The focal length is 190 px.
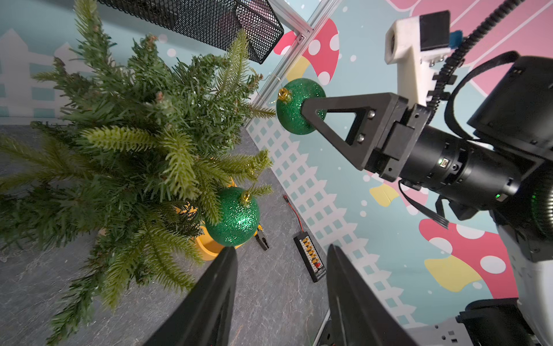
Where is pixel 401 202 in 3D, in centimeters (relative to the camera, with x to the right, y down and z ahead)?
(39.0, 9.9, 61.3)

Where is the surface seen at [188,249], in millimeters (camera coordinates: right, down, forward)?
(-104, 88, 225)

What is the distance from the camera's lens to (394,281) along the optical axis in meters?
0.67

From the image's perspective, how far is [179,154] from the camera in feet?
0.41

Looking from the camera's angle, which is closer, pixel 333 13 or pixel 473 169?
pixel 473 169

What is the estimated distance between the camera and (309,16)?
2.137ft

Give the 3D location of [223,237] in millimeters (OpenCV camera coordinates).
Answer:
(-52, 62, 185)

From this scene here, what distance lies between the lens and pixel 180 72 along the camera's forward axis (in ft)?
0.55

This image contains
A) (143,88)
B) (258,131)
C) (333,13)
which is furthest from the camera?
(258,131)

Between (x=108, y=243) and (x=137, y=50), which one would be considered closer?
(x=137, y=50)

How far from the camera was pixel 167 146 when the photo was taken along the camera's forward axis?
128 mm

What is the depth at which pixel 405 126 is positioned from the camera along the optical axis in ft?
0.54

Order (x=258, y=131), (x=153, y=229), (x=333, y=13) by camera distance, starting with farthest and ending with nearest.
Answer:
(x=258, y=131)
(x=333, y=13)
(x=153, y=229)

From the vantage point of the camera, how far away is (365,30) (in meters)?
0.59

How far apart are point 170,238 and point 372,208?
0.62 m

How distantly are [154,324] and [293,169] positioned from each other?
0.61 m

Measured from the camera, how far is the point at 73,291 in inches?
7.40

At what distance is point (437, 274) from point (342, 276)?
0.76m

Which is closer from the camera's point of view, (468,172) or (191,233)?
(468,172)

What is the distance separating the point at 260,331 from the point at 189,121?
48.9cm

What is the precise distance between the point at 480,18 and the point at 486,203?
21.27 inches

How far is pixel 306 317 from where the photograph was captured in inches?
21.82

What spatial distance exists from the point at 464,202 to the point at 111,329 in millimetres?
506
